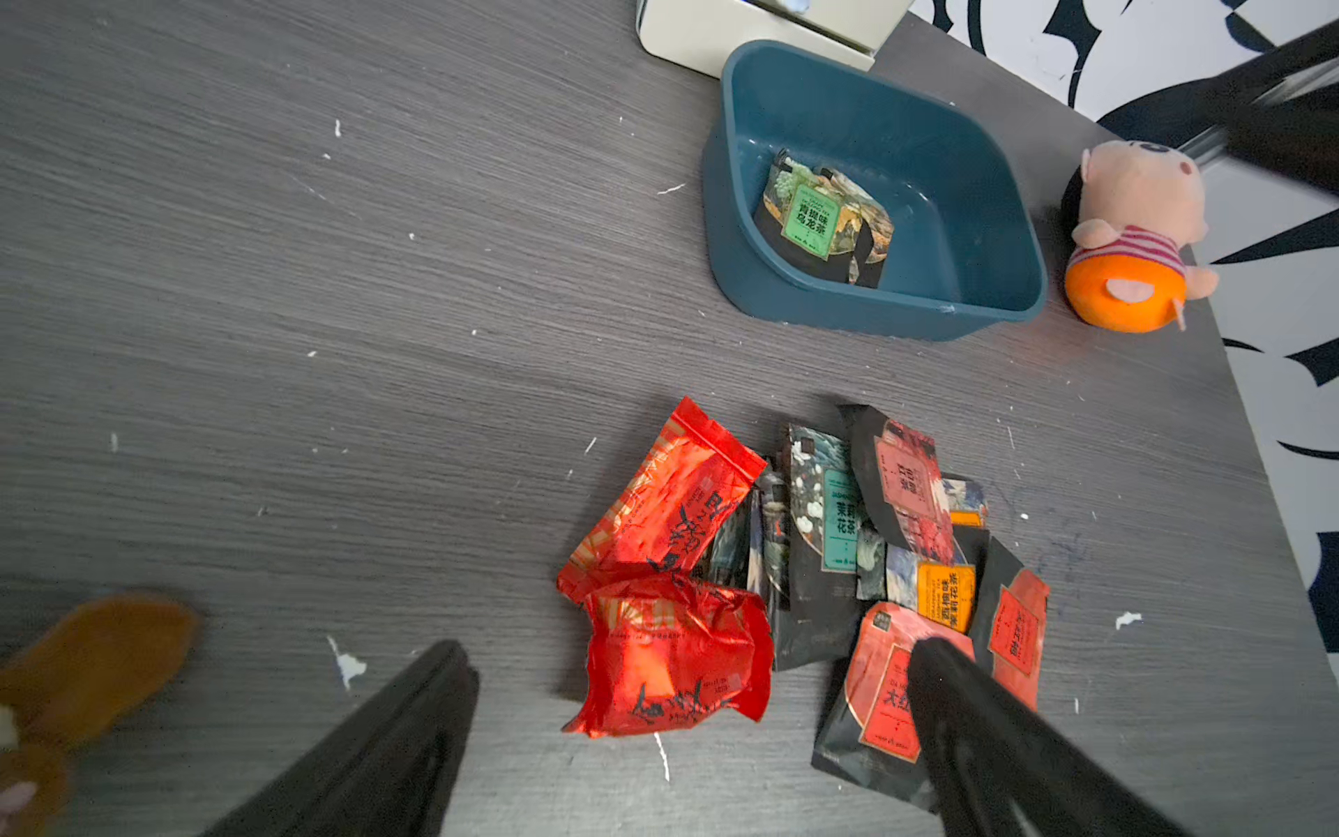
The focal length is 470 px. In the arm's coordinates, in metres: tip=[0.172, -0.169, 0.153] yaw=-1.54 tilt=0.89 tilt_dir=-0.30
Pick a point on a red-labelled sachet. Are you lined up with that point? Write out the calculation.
Red-labelled sachet: pixel (681, 640)
Where the gripper would land if lowered vertically: (566, 627)
Error right in the image ≈ 0.043 m
Error up in the image ≈ -0.004 m
Image right, in the arm's axes = (cos(yaw), sin(yaw)) = (cos(-1.54), sin(-1.54)) = (0.031, -1.000)
Image up, in the arm's axes = (-sin(yaw), cos(yaw)) = (1.000, 0.031)
Move = error right × image right + error up × image up = 0.043 × (0.031, -1.000) + (-0.004) × (1.000, 0.031) = (-0.003, -0.043) m
New position = tip + move = (0.172, -0.169) + (-0.003, -0.043) = (0.169, -0.212) m
Distance to move = √((-0.003)² + (-0.043)²) = 0.043 m
Lined up (within 0.02 m)? 0.043 ≥ 0.02, so no
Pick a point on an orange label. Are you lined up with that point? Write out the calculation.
Orange label: pixel (946, 585)
Where the gripper would land if lowered vertically: (566, 627)
Error right in the image ≈ 0.211 m
Error up in the image ≈ 0.018 m
Image right, in the arm's axes = (cos(yaw), sin(yaw)) = (cos(-1.54), sin(-1.54)) = (0.031, -1.000)
Image up, in the arm's axes = (-sin(yaw), cos(yaw)) = (1.000, 0.031)
Move = error right × image right + error up × image up = 0.211 × (0.031, -1.000) + 0.018 × (1.000, 0.031) = (0.025, -0.210) m
New position = tip + move = (0.172, -0.169) + (0.025, -0.210) = (0.197, -0.379) m
Distance to move = √(0.025² + (-0.210)²) = 0.211 m
Lined up (within 0.02 m)? 0.211 ≥ 0.02, so no
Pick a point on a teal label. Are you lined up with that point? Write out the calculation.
Teal label: pixel (839, 489)
Where the gripper would land if lowered vertically: (566, 627)
Error right in the image ≈ 0.134 m
Error up in the image ≈ 0.062 m
Image right, in the arm's axes = (cos(yaw), sin(yaw)) = (cos(-1.54), sin(-1.54)) = (0.031, -1.000)
Image up, in the arm's axes = (-sin(yaw), cos(yaw)) = (1.000, 0.031)
Move = error right × image right + error up × image up = 0.134 × (0.031, -1.000) + 0.062 × (1.000, 0.031) = (0.066, -0.132) m
New position = tip + move = (0.172, -0.169) + (0.066, -0.132) = (0.238, -0.301) m
Distance to move = √(0.066² + (-0.132)²) = 0.148 m
Lined up (within 0.02 m)? 0.148 ≥ 0.02, so no
